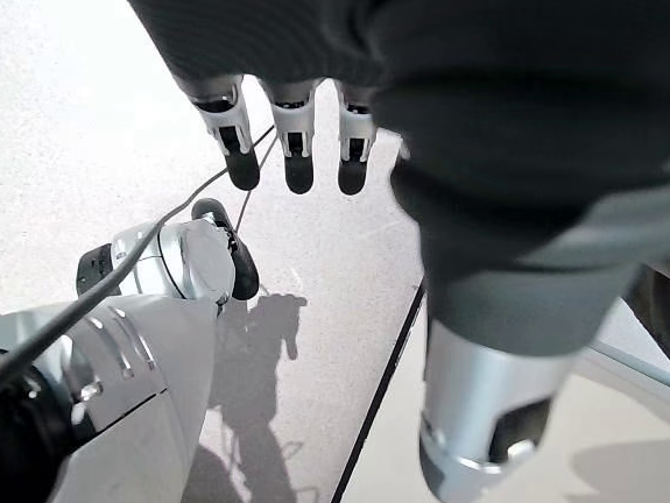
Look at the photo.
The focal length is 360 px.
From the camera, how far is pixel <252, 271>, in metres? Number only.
0.685
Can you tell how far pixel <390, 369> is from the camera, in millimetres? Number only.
781
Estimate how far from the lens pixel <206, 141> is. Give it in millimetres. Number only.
649
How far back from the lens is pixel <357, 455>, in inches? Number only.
30.3
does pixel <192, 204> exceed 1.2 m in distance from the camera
No.
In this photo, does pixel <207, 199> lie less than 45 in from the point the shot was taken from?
Yes.
